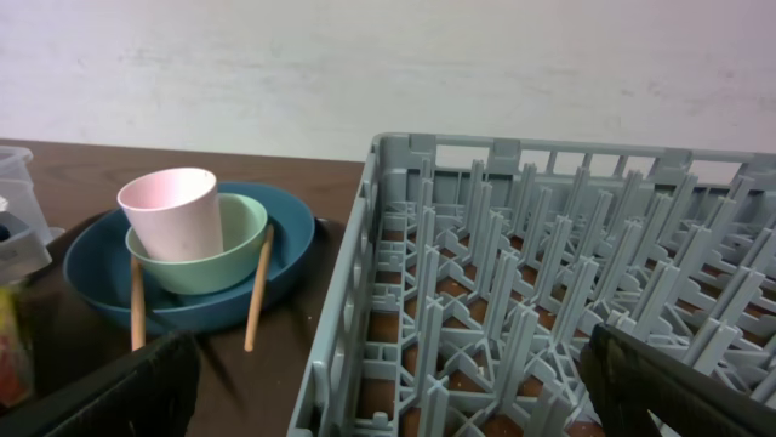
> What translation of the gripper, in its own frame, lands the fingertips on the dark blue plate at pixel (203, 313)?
13.1 cm left, 10.8 cm down, 15.3 cm forward
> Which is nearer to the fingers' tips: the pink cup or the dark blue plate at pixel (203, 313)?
dark blue plate
